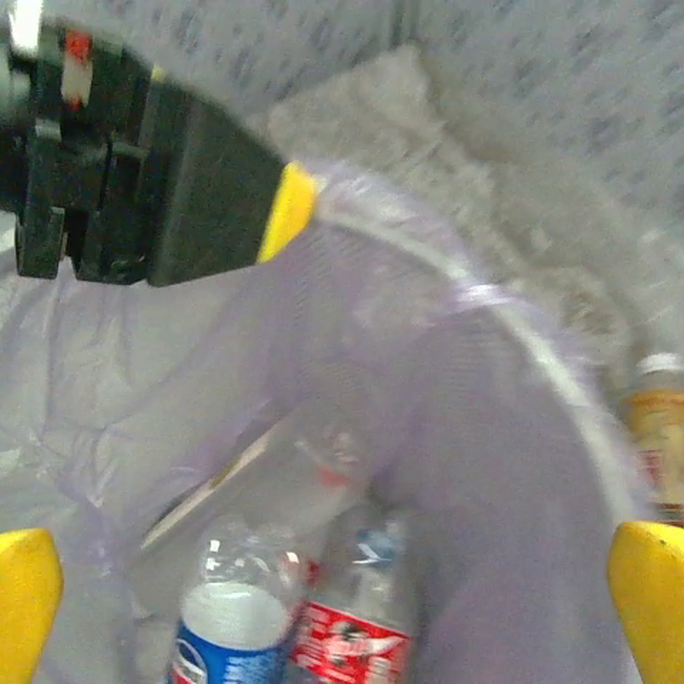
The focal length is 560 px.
A robot computes the horizontal offset from the red-labelled bottle at [356, 641] to the blue-labelled bottle at [228, 634] in image pixels, with x increasing rightward. Is that offset negative or positive?
1. positive 2. negative
2. negative
From the camera's spot, on which side of the blue-labelled bottle at [228, 634] should I tell someone to look for the red-labelled bottle at [356, 641], left or right?
1. right 2. left
1. right
